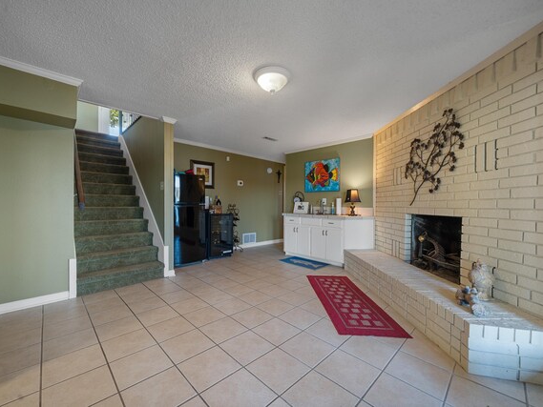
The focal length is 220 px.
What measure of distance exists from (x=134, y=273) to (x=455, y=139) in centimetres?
408

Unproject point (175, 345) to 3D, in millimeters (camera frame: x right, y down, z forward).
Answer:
(-743, 1094, 1733)

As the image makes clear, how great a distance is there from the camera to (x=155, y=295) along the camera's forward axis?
266cm

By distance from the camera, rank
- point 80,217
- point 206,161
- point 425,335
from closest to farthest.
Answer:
point 425,335
point 80,217
point 206,161

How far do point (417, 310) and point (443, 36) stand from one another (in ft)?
7.24

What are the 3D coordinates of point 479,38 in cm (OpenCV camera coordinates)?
(155, -123, 167)

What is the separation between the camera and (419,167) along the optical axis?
2.78 meters

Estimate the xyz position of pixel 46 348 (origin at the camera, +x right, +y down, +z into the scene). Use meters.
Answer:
(-1.69, 1.09, 1.69)

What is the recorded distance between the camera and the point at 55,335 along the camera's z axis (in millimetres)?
1858

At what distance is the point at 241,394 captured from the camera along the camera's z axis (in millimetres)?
1295

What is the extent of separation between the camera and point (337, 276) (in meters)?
3.39

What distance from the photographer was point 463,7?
1.40 metres

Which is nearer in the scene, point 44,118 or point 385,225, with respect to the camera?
point 44,118

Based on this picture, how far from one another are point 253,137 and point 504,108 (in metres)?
3.40

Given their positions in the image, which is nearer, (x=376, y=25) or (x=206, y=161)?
(x=376, y=25)

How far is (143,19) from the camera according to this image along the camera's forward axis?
1.52 m

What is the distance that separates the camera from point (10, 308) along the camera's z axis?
222cm

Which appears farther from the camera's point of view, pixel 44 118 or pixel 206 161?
pixel 206 161

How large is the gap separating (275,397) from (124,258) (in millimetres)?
2879

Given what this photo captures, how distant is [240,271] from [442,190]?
2.92 metres

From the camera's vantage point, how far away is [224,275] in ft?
11.2

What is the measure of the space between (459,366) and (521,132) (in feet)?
5.72

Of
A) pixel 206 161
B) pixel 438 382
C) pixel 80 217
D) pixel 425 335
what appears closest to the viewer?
pixel 438 382
